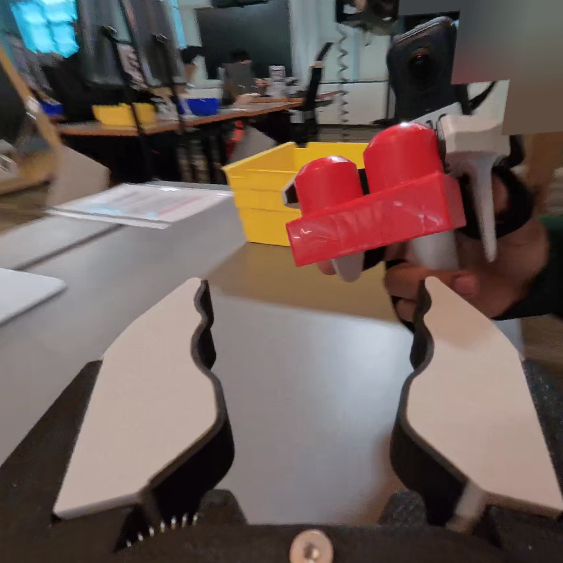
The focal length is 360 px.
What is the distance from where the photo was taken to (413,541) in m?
0.047

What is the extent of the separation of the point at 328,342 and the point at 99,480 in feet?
0.853

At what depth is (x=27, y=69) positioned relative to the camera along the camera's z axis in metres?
3.473

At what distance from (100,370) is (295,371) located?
0.209 meters

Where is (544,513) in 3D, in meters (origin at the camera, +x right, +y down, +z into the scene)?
(0.042, 0.038, 0.051)

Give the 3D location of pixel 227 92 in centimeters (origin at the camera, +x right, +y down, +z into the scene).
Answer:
(-53.8, -200.6, 416.1)

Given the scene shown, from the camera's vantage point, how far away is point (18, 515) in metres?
0.060

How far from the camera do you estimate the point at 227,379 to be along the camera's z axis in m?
0.285

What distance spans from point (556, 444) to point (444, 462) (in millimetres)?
23

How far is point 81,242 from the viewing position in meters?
0.588

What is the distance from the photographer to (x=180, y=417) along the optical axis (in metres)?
0.075

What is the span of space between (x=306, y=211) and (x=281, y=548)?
0.118 metres

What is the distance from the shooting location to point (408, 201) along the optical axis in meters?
0.119

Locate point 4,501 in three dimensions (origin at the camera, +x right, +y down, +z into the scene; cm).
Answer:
(-4.5, 3.7, 6.3)

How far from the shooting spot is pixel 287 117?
3.964m

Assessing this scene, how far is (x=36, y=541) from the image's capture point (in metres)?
0.057
